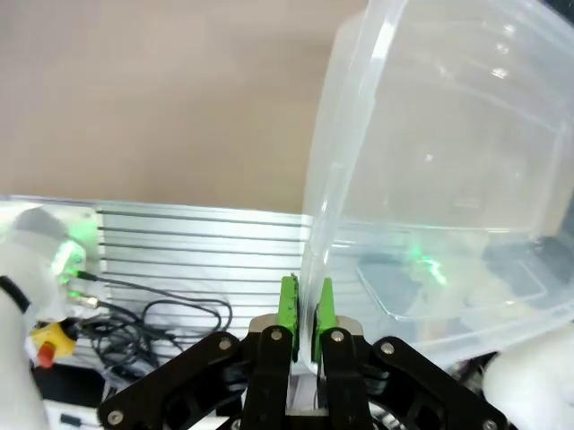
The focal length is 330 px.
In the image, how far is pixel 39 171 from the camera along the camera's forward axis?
11.68 inches

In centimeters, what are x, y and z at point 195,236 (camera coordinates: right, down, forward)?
(-15.5, 2.8, 54.1)

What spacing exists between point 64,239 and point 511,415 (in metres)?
0.775

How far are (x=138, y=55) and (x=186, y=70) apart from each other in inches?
2.15

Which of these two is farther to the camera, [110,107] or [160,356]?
[160,356]

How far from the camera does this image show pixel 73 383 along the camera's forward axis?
0.573 meters

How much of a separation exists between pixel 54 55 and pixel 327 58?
299 mm

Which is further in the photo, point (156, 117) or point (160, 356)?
point (160, 356)

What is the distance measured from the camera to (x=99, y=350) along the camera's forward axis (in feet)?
1.874

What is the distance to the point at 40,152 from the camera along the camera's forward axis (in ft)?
0.948

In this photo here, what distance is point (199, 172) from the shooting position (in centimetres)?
34.6

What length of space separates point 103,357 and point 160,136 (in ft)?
1.699

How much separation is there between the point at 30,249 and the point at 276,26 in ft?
1.485

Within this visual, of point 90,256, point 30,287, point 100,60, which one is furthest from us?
point 90,256

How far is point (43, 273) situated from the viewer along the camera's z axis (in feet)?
1.248

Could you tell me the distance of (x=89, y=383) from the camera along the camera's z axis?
591 mm

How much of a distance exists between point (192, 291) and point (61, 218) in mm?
274

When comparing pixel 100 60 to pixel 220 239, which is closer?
pixel 100 60

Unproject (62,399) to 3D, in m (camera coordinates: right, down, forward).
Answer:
(-0.517, 0.413, 0.536)

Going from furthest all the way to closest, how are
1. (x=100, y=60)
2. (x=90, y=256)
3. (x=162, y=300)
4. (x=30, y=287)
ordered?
1. (x=162, y=300)
2. (x=90, y=256)
3. (x=30, y=287)
4. (x=100, y=60)

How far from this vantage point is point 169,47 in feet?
0.921

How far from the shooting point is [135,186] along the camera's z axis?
0.336 m

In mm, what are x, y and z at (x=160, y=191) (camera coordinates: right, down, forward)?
(-141, -32, 346)
